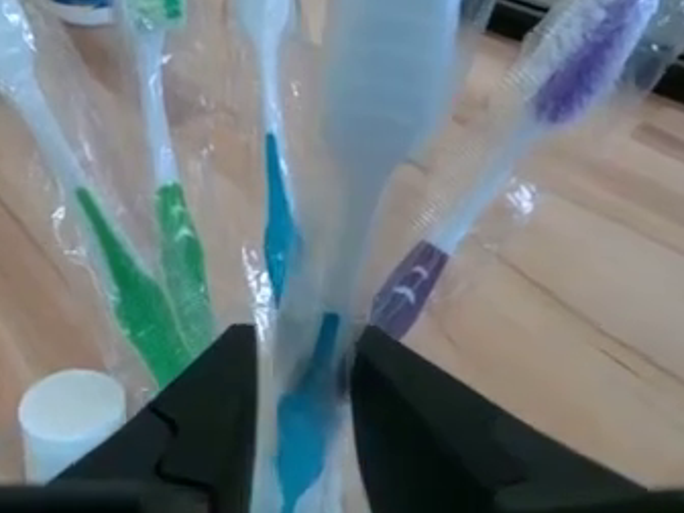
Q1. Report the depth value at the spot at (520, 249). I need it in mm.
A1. 311 mm

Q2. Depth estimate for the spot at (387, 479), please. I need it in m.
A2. 0.087 m

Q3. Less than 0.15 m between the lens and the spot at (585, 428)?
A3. No

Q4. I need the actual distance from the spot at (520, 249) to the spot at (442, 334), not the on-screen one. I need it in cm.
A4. 6.4 cm

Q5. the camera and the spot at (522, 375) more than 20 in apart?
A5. No

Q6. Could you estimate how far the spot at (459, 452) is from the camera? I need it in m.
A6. 0.067 m

